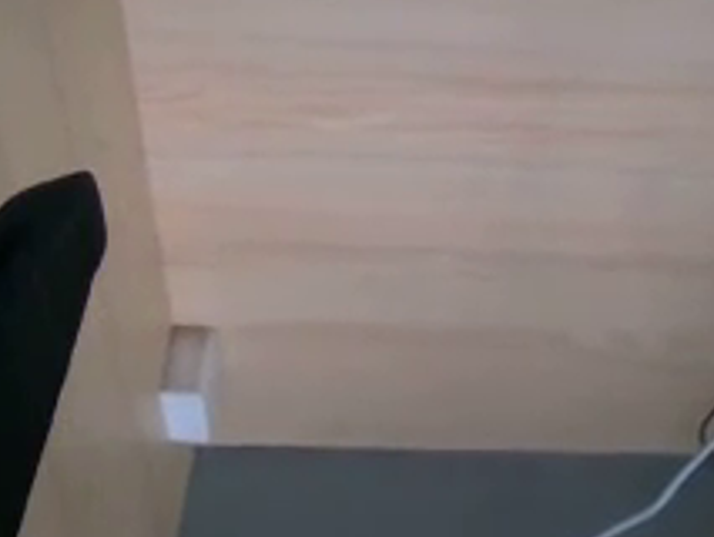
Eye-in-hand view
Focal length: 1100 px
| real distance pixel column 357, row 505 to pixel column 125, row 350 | 39.9 centimeters |
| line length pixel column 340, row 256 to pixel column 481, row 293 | 14.6 centimeters |
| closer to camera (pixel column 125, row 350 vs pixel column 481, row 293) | Pixel column 125, row 350 |
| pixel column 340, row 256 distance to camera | 105.3 centimeters |
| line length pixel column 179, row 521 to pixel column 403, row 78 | 57.3 centimeters |
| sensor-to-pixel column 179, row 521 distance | 120.6 centimeters |
